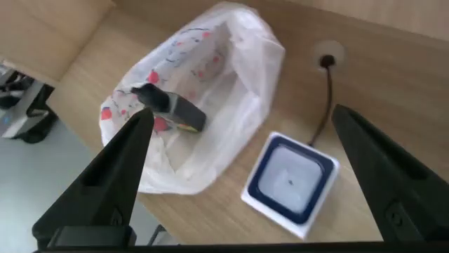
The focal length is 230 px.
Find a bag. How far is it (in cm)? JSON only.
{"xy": [214, 64], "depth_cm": 43.5}
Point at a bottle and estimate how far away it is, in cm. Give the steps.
Position in the image: (172, 107)
Endpoints: (163, 117), (174, 94)
Size in pixels = √((174 − 163)² + (117 − 94)²) = 25 px
Actual size ≈ 4.0 cm
Distance = focal length × actual size / size in pixels = 230 × 4.0 / 25 = 36.8 cm
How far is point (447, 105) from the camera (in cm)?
30.5
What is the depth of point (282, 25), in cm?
43.5
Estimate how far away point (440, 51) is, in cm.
32.5
